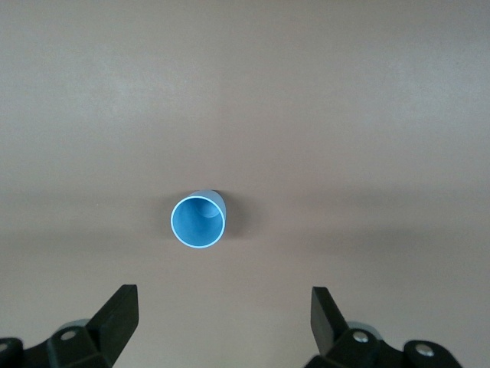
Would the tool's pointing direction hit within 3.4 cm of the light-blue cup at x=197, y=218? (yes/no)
no
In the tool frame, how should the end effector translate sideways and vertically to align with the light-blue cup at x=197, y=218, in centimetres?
7.1 cm left, 3.9 cm down.
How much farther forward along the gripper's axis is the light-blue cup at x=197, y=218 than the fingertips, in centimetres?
34.9 cm forward.
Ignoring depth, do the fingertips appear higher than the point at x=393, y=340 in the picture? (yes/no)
Yes.
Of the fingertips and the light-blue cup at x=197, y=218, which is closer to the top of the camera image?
The light-blue cup at x=197, y=218.
